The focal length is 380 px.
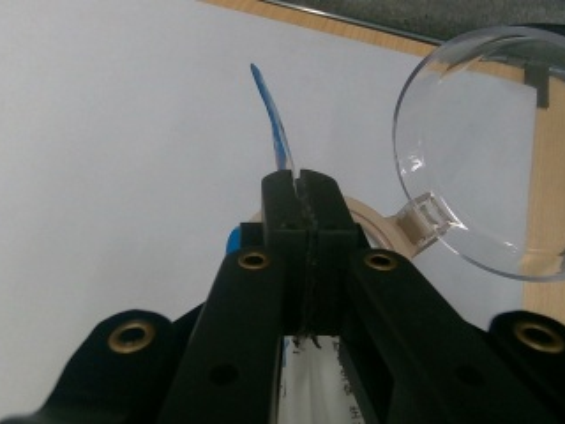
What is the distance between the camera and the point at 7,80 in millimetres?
301

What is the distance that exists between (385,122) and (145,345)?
10.88 inches

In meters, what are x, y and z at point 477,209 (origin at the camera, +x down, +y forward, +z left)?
(-0.002, 0.277, -0.139)

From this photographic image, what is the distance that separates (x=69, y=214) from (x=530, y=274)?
267 mm

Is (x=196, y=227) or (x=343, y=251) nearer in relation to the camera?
(x=343, y=251)

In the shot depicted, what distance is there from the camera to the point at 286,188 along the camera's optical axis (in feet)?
0.377

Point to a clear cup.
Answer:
[514,151]

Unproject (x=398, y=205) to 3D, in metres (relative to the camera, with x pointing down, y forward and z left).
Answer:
(-0.004, 0.275, -0.082)

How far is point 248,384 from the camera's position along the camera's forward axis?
0.051m

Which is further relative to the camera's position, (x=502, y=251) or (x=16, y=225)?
(x=16, y=225)

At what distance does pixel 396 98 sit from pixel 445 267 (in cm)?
13.9

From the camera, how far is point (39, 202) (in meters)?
0.265

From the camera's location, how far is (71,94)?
299 millimetres

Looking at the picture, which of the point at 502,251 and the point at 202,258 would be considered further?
the point at 202,258

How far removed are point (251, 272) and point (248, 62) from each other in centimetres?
27.7

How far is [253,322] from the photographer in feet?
0.207

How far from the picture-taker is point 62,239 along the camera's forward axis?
25.5cm

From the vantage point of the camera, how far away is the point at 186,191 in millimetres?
272
